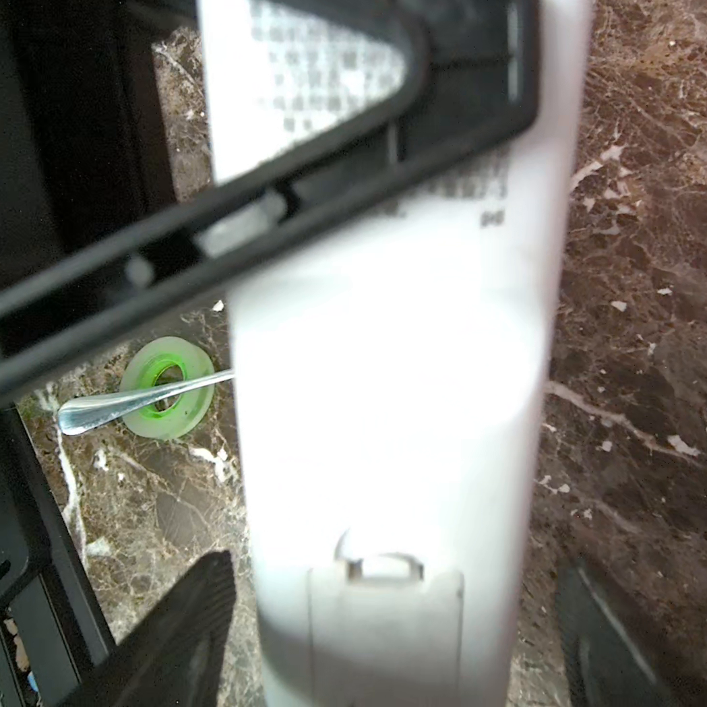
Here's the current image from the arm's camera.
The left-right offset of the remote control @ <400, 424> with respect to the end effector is 0.1 inches right.
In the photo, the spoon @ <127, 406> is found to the left of the gripper.
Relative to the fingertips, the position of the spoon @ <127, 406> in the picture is higher.
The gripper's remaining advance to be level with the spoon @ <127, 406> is 5.2 inches.
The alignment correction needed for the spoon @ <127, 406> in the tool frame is 5.3 inches left and 2.2 inches down.
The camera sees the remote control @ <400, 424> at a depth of 2.6 inches.
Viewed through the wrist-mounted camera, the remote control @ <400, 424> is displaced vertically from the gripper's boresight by 1.8 inches up.
